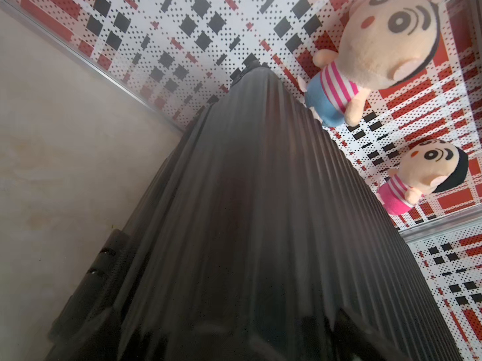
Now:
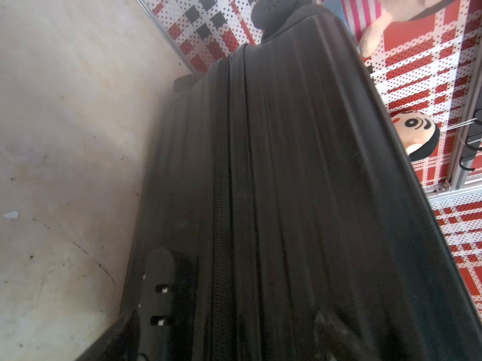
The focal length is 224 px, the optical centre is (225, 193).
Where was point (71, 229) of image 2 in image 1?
hidden
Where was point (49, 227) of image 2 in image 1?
hidden
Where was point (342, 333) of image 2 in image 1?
on the gripper
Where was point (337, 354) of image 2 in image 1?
on the gripper
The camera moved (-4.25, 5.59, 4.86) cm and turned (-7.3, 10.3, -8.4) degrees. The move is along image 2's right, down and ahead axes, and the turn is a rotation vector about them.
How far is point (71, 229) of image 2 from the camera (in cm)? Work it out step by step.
Same point in image 1: hidden, so can't triangulate
Depth ≈ 16.9 cm
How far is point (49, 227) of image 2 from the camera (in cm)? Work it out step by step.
Same point in image 1: hidden, so can't triangulate
Depth ≈ 15.8 cm
